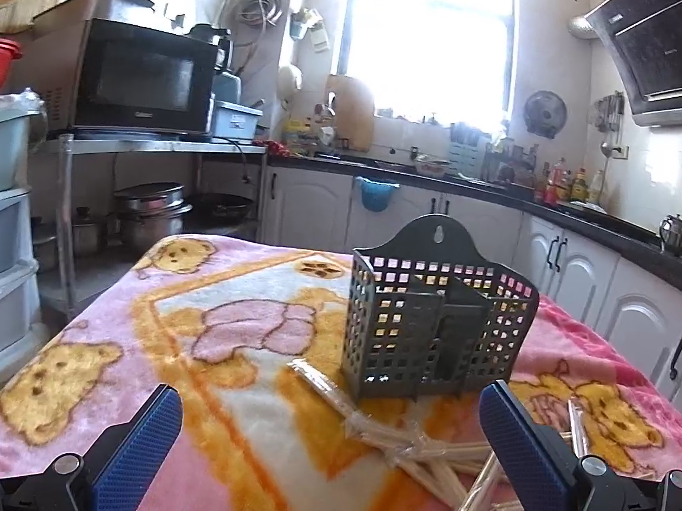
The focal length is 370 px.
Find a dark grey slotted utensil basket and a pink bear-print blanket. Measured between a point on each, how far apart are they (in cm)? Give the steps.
Dark grey slotted utensil basket: pixel (438, 329), depth ≈ 30.3 cm
Pink bear-print blanket: pixel (31, 447), depth ≈ 18.5 cm
Gap across the image ≈ 32.6 cm
Depth gap = 30.3 − 18.5 = 11.8 cm
Straight-line distance = √(gap across the image² + depth gap²) = √(32.6² + 11.8²) = 34.7 cm
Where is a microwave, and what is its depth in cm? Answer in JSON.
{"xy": [143, 75], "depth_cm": 66.2}
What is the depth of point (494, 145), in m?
1.814
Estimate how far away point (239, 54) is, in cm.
163.3
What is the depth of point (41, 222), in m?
0.843
